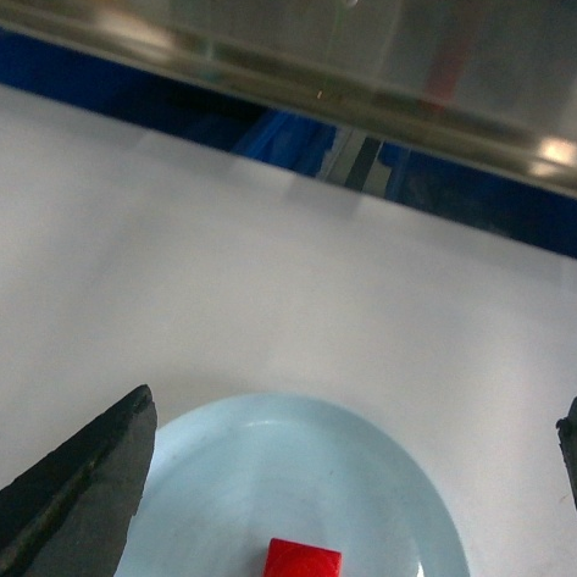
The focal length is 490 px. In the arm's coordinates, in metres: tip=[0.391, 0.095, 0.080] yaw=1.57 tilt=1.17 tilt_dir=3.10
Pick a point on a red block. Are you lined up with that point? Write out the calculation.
Red block: pixel (289, 559)
Spot straight below the gripper: (295, 548)
Offset right in the picture ≈ -0.006 m
Offset up in the picture ≈ -0.012 m
Picture right, in the arm's axes = (cos(yaw), sin(yaw)) = (cos(1.57), sin(1.57)) = (0.001, 1.000)
Picture up, in the arm's axes = (-sin(yaw), cos(yaw)) = (-1.000, 0.001)
Move = offset right × picture right + offset up × picture up = -0.006 × (0.001, 1.000) + (-0.012) × (-1.000, 0.001) = (0.012, -0.006) m
Goal = tip + move = (0.391, 0.095) + (0.012, -0.006) = (0.403, 0.089) m
Distance to move = √(0.012² + (-0.006)²) = 0.013 m
Lined up (within 0.02 m)? 0.013 < 0.02, so yes
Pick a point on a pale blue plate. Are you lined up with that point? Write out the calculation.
Pale blue plate: pixel (249, 470)
Spot straight below the gripper: (295, 548)
Offset right in the picture ≈ -0.026 m
Offset up in the picture ≈ 0.036 m
Picture right, in the arm's axes = (cos(yaw), sin(yaw)) = (cos(1.57), sin(1.57)) = (0.001, 1.000)
Picture up, in the arm's axes = (-sin(yaw), cos(yaw)) = (-1.000, 0.001)
Move = offset right × picture right + offset up × picture up = -0.026 × (0.001, 1.000) + 0.036 × (-1.000, 0.001) = (-0.036, -0.026) m
Goal = tip + move = (0.391, 0.095) + (-0.036, -0.026) = (0.355, 0.069) m
Distance to move = √((-0.036)² + (-0.026)²) = 0.044 m
Lined up (within 0.02 m)? 0.044 ≥ 0.02, so no
